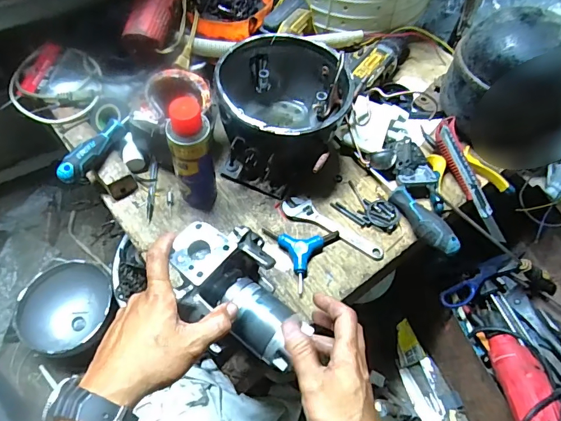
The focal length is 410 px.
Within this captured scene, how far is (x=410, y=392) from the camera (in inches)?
30.41

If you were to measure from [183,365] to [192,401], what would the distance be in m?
0.416

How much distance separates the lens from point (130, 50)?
1.979 feet

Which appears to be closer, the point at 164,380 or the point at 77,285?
the point at 164,380

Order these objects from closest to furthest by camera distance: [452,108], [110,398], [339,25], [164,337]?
1. [110,398]
2. [164,337]
3. [452,108]
4. [339,25]

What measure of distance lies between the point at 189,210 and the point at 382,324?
44.5cm

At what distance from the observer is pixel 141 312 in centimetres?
36.6

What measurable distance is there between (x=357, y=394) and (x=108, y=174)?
0.414 m

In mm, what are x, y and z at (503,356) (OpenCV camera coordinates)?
(341, 224, 660)

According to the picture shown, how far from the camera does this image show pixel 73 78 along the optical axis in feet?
2.047

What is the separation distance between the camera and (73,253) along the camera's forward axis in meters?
0.853

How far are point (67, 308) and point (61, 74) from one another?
1.428 feet

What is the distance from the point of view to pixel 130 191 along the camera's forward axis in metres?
0.575

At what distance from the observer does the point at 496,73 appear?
55.5 cm

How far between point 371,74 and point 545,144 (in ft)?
0.902

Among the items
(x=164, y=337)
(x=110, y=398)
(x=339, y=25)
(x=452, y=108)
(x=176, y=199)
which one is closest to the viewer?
(x=110, y=398)

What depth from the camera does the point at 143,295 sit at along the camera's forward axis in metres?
0.381

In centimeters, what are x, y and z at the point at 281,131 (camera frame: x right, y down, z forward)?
(0.1, -9.6, 50.6)

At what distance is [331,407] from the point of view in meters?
0.350

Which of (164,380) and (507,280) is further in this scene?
(507,280)

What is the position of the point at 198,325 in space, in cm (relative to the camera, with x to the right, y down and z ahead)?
(-7.5, 10.4, 37.2)

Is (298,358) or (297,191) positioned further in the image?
(297,191)

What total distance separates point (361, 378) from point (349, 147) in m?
0.358
